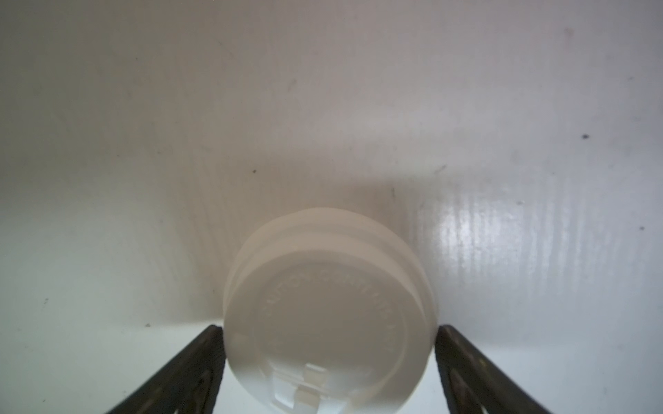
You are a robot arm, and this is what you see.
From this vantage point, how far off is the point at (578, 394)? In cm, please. It's roughly 10.4 centimetres from the lens.
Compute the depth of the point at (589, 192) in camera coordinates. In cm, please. 7.7 centimetres or so.
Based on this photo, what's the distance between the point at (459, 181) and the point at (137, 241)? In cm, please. Straight line: 13.5 centimetres.
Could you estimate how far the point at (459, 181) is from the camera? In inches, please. The camera is 3.2 inches from the point at (459, 181).
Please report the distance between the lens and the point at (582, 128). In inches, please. Somewhere near 2.8 inches.
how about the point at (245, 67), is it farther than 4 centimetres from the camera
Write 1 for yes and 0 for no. 1
